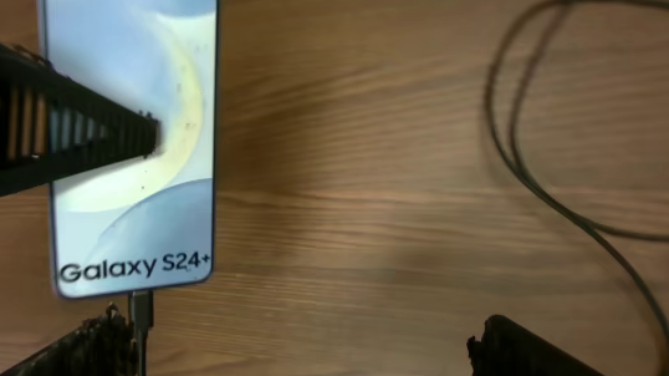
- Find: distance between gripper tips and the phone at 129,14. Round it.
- That's about 6 in.
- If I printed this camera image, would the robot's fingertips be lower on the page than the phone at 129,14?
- Yes.
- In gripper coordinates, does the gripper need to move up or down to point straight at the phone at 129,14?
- Move the gripper up.
